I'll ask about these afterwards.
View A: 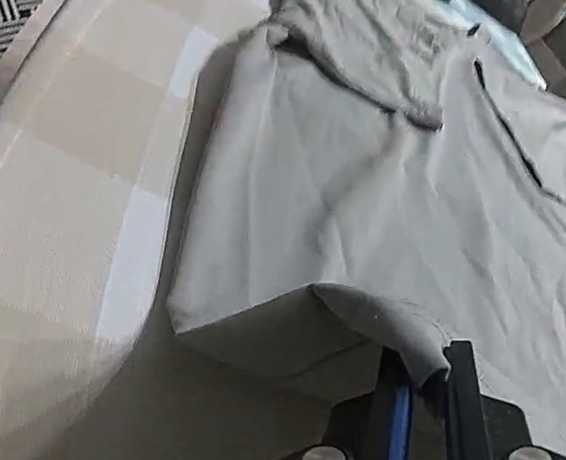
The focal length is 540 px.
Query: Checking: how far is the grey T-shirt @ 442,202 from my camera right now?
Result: ~41.5 centimeters.
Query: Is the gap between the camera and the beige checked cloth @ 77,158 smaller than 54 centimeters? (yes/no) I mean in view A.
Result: Yes.
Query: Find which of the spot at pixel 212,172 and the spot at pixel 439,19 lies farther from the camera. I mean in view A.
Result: The spot at pixel 439,19.
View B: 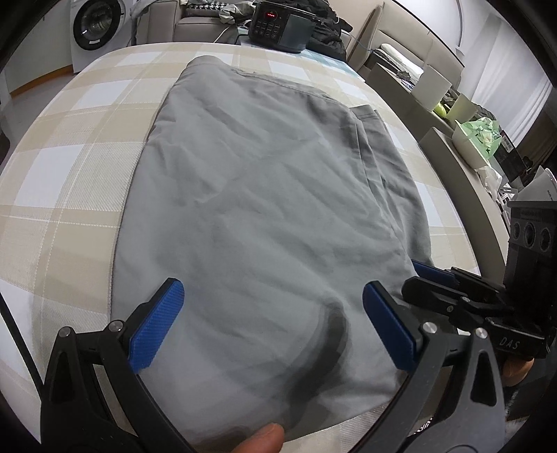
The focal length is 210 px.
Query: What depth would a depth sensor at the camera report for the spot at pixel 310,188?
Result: ~18.2 centimeters.
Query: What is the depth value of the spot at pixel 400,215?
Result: ~20.7 centimeters.
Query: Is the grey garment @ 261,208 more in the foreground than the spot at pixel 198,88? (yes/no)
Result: Yes.
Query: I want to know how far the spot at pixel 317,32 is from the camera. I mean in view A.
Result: ~44.0 centimeters.
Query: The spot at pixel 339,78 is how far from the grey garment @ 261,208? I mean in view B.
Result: ~51.3 centimeters.
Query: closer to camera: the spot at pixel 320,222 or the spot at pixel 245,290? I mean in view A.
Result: The spot at pixel 245,290.
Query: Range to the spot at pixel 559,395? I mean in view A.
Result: ~35.0 centimeters.
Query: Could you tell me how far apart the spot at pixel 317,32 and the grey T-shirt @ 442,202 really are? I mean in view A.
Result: ~17.9 centimeters.
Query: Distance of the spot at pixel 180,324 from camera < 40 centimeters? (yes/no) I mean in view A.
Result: Yes.
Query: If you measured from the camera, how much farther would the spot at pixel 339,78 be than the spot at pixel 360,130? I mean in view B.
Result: ~22.6 centimeters.
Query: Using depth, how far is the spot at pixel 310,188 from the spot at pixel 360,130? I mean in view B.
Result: ~12.9 centimeters.
